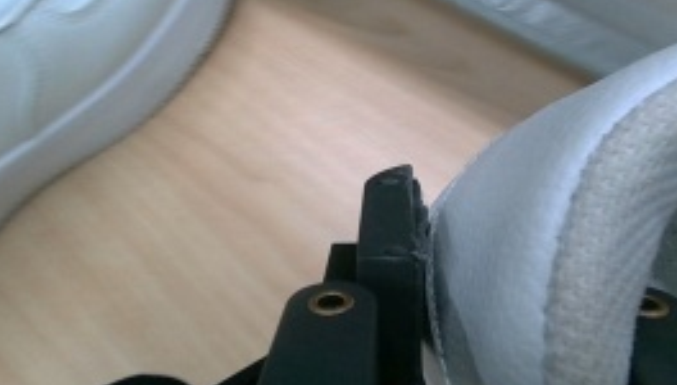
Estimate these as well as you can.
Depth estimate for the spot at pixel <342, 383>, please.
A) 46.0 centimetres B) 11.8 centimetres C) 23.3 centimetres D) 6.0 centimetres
D) 6.0 centimetres
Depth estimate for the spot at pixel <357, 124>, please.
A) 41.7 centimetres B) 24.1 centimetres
B) 24.1 centimetres
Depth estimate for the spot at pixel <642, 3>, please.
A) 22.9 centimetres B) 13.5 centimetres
A) 22.9 centimetres
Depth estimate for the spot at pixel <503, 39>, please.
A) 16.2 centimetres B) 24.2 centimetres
B) 24.2 centimetres
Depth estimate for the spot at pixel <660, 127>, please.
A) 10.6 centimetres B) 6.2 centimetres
B) 6.2 centimetres
